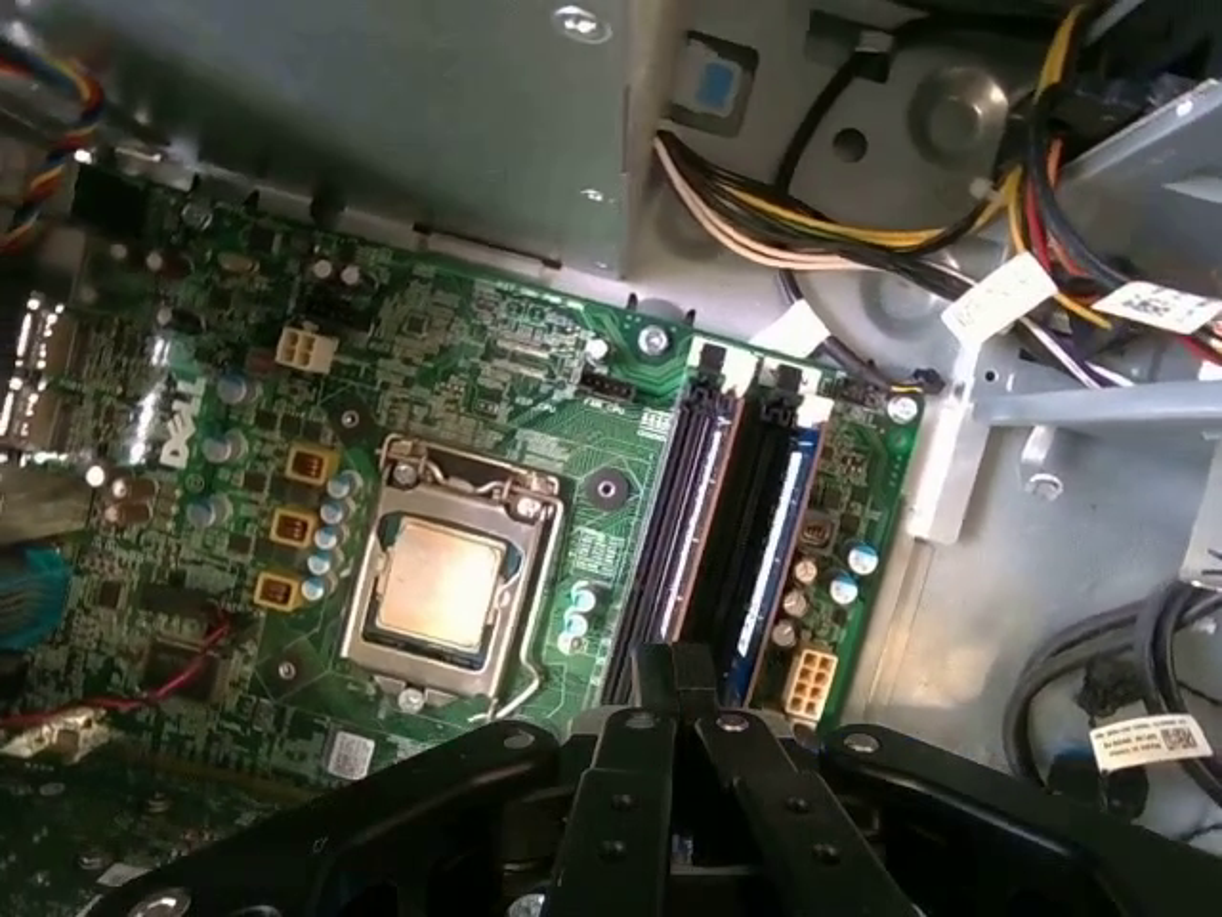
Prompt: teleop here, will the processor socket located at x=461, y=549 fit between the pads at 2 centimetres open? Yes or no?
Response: no

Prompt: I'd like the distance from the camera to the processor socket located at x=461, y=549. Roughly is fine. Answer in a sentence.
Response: Seen from the camera, the processor socket located at x=461, y=549 lies at a depth of 21 centimetres.

